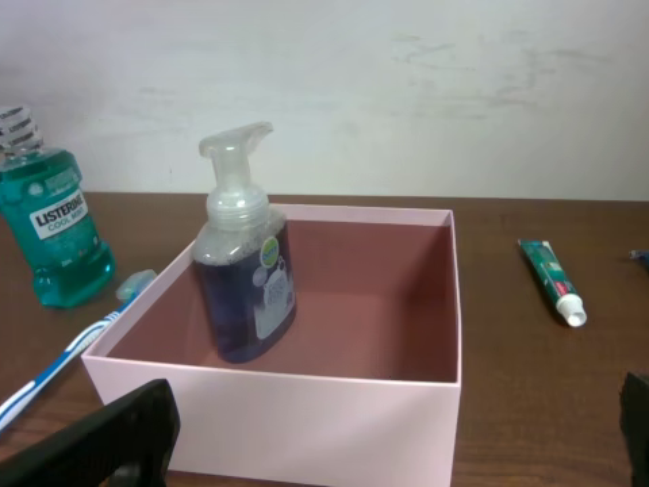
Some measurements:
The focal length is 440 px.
distance camera the toothpaste tube @ (557,284)
400 millimetres.

Relative to the TCP, is the toothpaste tube @ (557,284) off to the right?
Yes.

Should the end effector go left or right so it's aligned with the mouthwash @ (31,190)?
Left.

